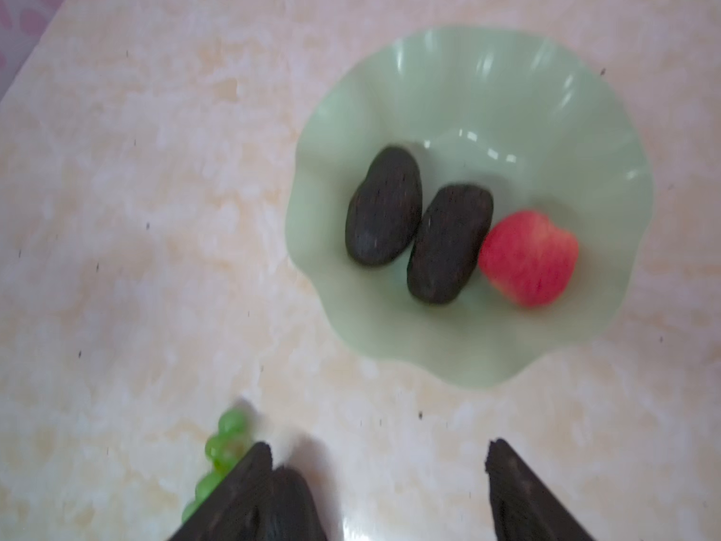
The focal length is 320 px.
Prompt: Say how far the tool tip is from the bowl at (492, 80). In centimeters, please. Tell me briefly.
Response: Approximately 24.4 centimeters.

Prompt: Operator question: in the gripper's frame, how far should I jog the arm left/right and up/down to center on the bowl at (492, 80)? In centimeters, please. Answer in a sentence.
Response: The gripper should go 8.7 centimeters to the right and 10.3 centimeters up.

